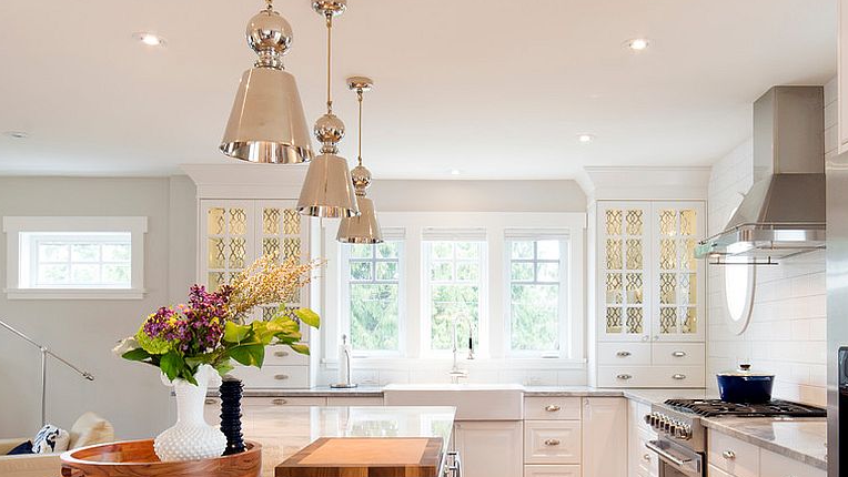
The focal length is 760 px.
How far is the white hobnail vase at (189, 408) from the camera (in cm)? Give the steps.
Edges: (199, 367), (199, 460)
Physical size ≈ 21.9 cm
Size in pixels = 460 - 367 = 93 px
Distance = focal length × physical size / size in pixels = 760 × 21.9 / 93 = 179.0 cm
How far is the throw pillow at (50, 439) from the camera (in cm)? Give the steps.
Edges: (31, 440), (69, 440)
Physical size ≈ 22.6 cm
Size in pixels = 69 - 31 = 38 px
Distance = focal length × physical size / size in pixels = 760 × 22.6 / 38 = 452.0 cm
